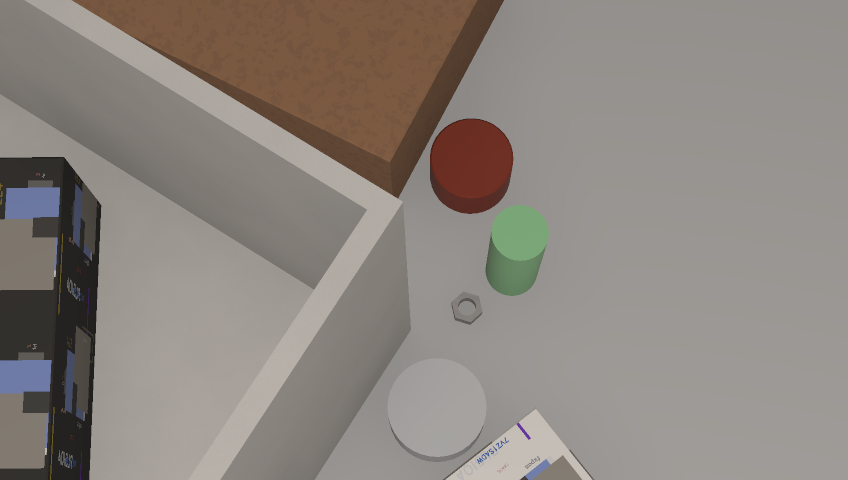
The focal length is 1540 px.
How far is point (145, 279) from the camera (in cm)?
71.4
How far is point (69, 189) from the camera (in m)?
0.657
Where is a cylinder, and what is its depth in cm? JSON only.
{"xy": [470, 165], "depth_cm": 69.9}
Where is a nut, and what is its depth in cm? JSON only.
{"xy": [461, 299], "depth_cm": 70.7}
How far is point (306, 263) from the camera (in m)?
0.659
